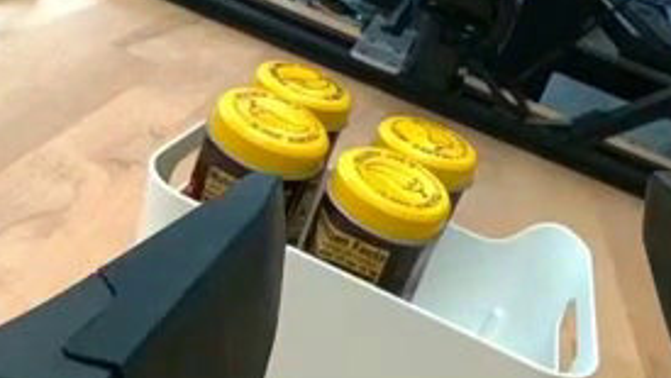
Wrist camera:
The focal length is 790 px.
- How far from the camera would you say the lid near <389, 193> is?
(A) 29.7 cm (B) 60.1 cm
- A
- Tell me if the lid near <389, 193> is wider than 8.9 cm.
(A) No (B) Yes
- A
